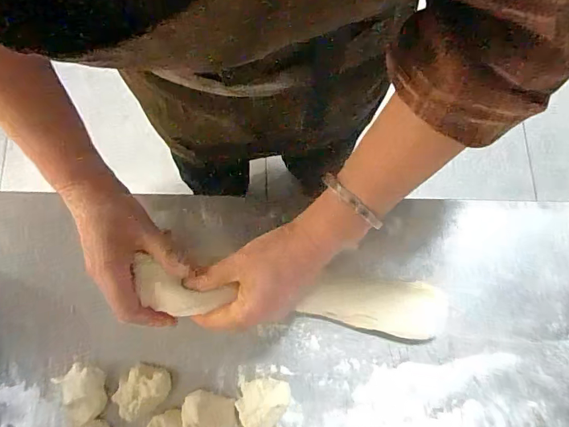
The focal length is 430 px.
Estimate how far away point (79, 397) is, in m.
0.38
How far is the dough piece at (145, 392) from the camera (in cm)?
39.6
